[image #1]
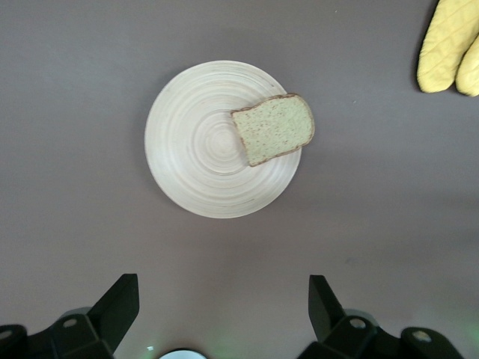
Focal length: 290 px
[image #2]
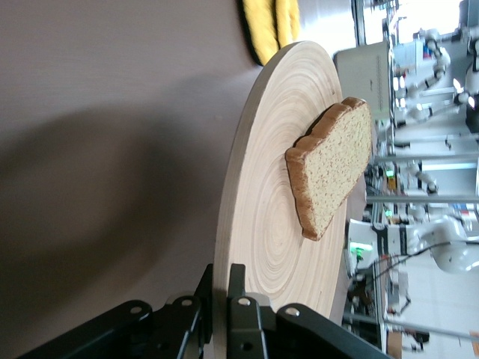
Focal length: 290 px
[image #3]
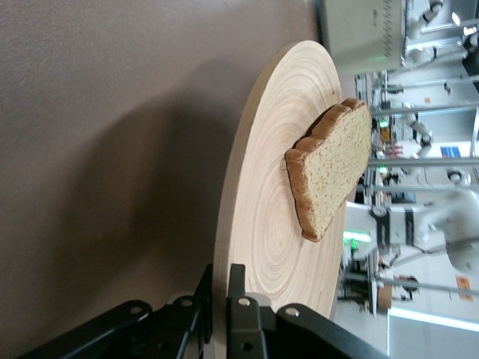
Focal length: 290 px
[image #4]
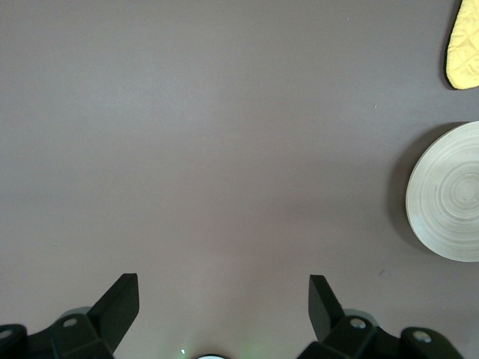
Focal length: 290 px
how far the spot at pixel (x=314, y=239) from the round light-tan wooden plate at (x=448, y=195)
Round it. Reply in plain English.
Going straight from the spot at pixel (x=314, y=239) to the round light-tan wooden plate at (x=448, y=195) covers 12 inches.
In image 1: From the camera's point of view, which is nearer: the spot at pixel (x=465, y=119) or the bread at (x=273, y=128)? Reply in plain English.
Of the spot at pixel (x=465, y=119) and the bread at (x=273, y=128), the camera is closer to the bread at (x=273, y=128).
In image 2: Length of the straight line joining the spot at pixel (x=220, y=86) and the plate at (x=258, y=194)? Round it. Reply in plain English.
The Euclidean distance from the spot at pixel (x=220, y=86) to the plate at (x=258, y=194) measures 8 inches.
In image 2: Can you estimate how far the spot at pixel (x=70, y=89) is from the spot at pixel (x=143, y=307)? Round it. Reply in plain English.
The real-world distance between the spot at pixel (x=143, y=307) and the spot at pixel (x=70, y=89) is approximately 6 inches.
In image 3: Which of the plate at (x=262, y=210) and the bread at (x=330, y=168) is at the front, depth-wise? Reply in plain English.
Of the plate at (x=262, y=210) and the bread at (x=330, y=168), nearest the camera position is the plate.
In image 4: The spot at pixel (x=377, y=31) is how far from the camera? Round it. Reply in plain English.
The distance between the camera and the spot at pixel (x=377, y=31) comes out to 23 inches.
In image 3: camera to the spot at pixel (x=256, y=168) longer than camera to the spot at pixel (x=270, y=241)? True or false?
False
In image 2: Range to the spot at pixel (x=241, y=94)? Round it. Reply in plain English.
The distance between the camera and the spot at pixel (x=241, y=94) comes out to 16 inches.
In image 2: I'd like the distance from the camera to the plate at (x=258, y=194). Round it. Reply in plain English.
The camera is separated from the plate at (x=258, y=194) by 8 inches.
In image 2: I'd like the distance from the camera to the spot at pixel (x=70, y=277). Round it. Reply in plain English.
The distance between the camera and the spot at pixel (x=70, y=277) comes out to 8 inches.
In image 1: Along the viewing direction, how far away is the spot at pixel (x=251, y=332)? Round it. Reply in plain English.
The depth at the spot at pixel (x=251, y=332) is 28 inches.
